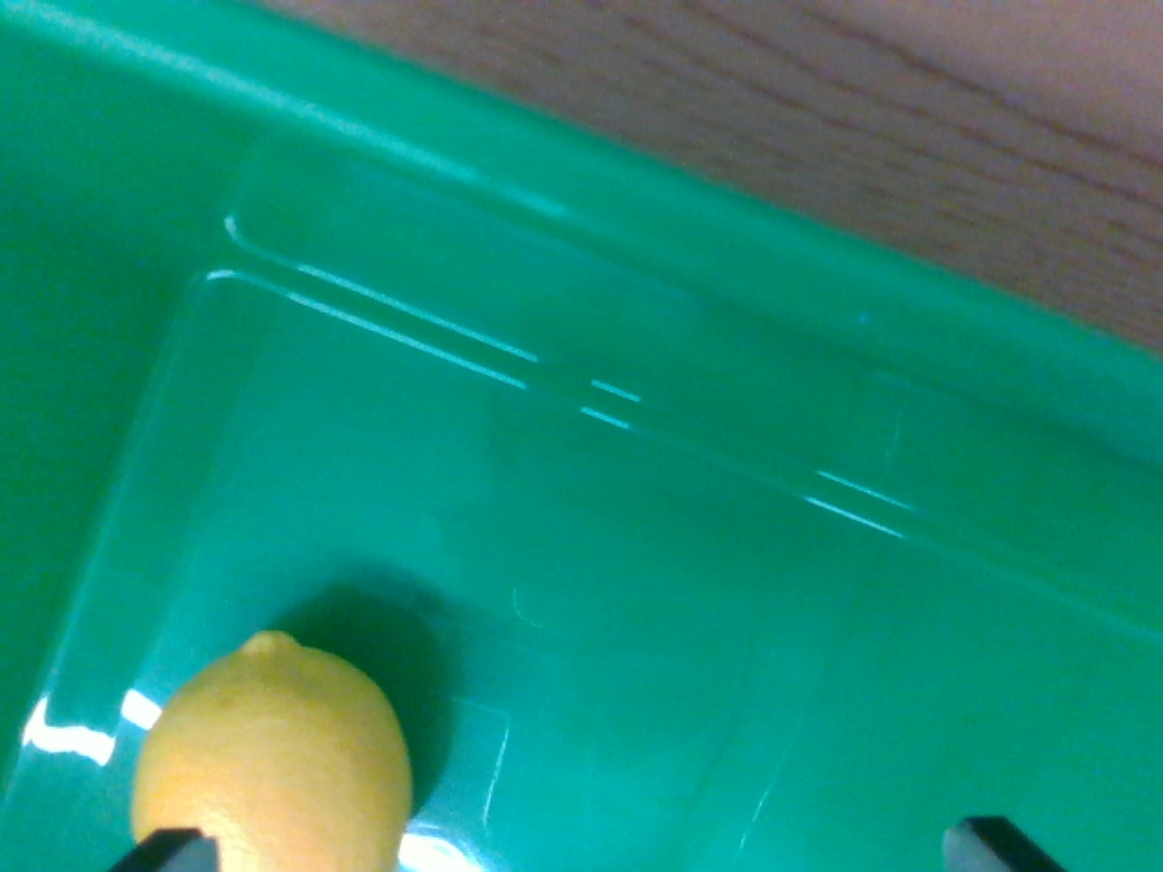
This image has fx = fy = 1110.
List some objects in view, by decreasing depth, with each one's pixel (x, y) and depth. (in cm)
- green plastic bin: [667, 520], 25.0 cm
- yellow lemon: [282, 753], 20.7 cm

